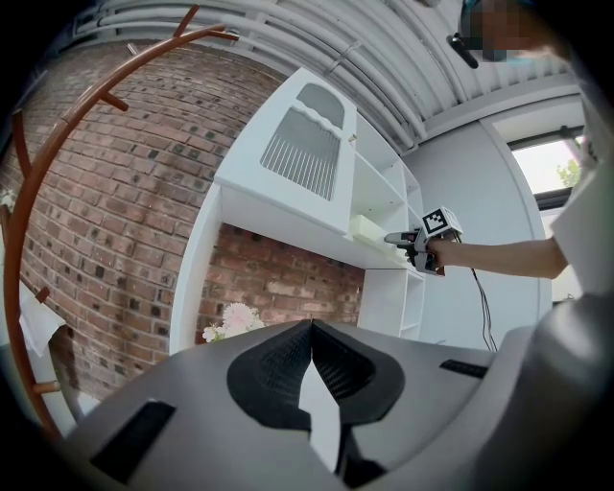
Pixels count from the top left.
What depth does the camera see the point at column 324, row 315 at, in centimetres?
It's roughly 66.9 cm from the lens.
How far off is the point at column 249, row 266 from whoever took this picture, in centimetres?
Close to 51.1 cm.
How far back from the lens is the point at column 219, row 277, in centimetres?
It's about 44.9 cm away.
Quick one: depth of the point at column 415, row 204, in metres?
Roughly 0.805 m from the viewpoint.
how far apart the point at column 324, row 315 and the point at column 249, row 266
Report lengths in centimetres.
I'd say 42.6 cm.
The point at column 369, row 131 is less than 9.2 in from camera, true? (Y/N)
N
